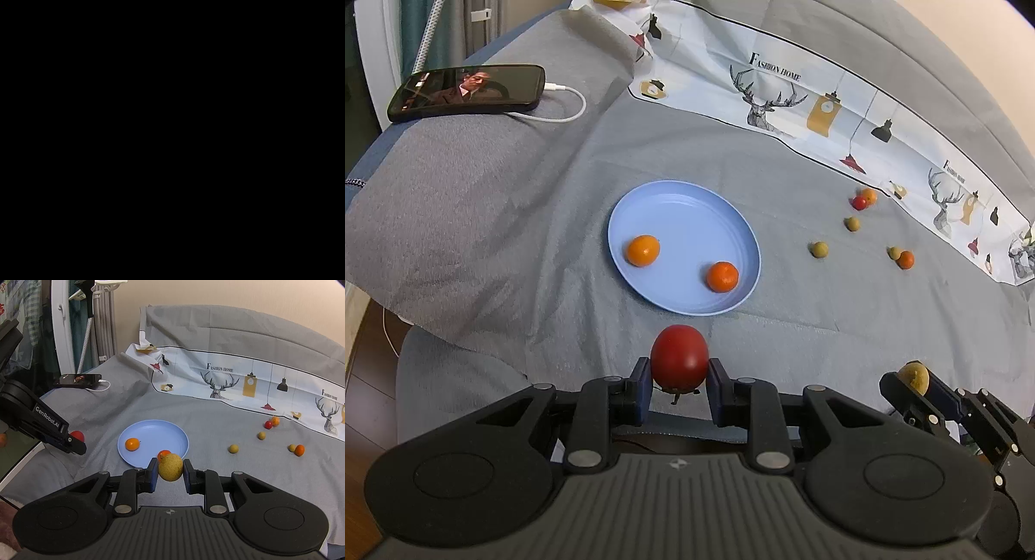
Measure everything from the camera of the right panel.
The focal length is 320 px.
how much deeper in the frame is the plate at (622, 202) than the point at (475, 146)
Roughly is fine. Looks like 167 mm.
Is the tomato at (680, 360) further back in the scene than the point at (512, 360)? No
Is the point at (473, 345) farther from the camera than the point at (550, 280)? No
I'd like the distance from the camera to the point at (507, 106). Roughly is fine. I'd say 219 mm.
